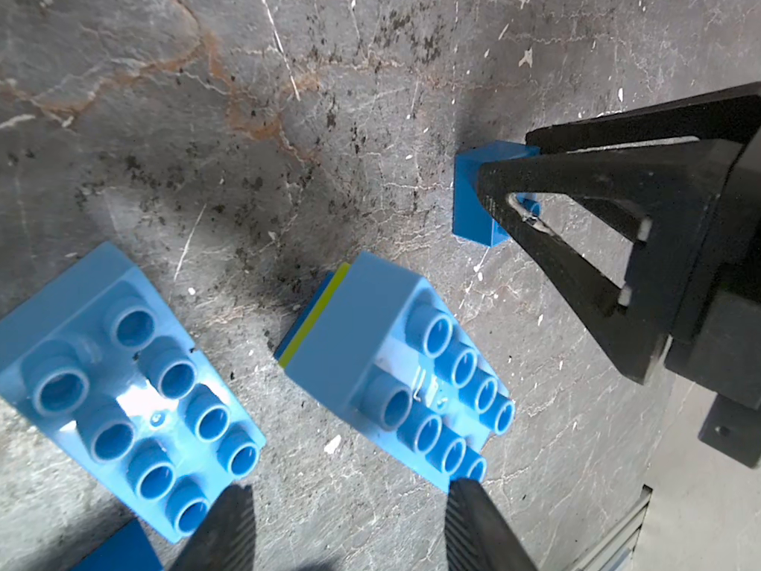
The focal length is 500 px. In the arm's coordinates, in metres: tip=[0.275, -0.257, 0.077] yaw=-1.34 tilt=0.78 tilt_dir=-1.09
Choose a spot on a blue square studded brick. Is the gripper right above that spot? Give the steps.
Blue square studded brick: pixel (379, 353)
Where the gripper would land: (234, 414)
Gap right in the picture ~ 0.016 m
Gap up in the picture ~ 0.024 m
Picture right, in the arm's axes = (cos(yaw), sin(yaw)) = (cos(-1.34), sin(-1.34)) = (0.229, -0.973)
Picture up, in the arm's axes = (-sin(yaw), cos(yaw)) = (0.973, 0.229)
Move = gap right * picture right + gap up * picture up = 0.016 * (0.229, -0.973) + 0.024 * (0.973, 0.229) = (0.027, -0.010) m
New position = tip + move = (0.275, -0.257) + (0.027, -0.010) = (0.302, -0.267) m
Distance to move = sqrt(0.027**2 + (-0.010)**2) = 0.029 m
Lined up (within 0.02 m)? 0.029 >= 0.02, so no
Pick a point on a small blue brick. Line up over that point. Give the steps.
Small blue brick: pixel (91, 356)
Where the gripper would land: (234, 414)
Gap right in the picture ~ -0.029 m
Gap up in the picture ~ 0.025 m
Picture right, in the arm's axes = (cos(yaw), sin(yaw)) = (cos(-1.34), sin(-1.34)) = (0.229, -0.973)
Picture up, in the arm's axes = (-sin(yaw), cos(yaw)) = (0.973, 0.229)
Move = gap right * picture right + gap up * picture up = -0.029 * (0.229, -0.973) + 0.025 * (0.973, 0.229) = (0.018, 0.034) m
New position = tip + move = (0.275, -0.257) + (0.018, 0.034) = (0.293, -0.223) m
Distance to move = sqrt(0.018**2 + 0.034**2) = 0.038 m
Already lined up (within 0.02 m)? 0.038 >= 0.02, so no
